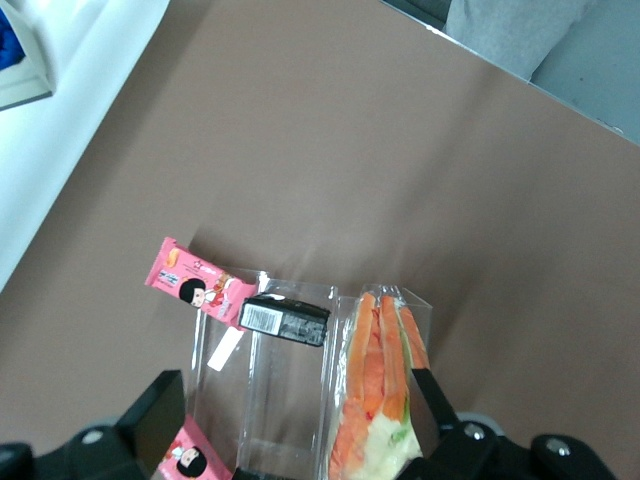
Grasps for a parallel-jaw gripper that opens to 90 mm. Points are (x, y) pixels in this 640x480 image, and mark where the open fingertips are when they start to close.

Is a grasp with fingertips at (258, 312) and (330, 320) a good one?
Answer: No

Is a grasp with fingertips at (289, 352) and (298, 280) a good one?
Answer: Yes

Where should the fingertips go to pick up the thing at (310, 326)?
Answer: [[283, 342], [295, 288]]

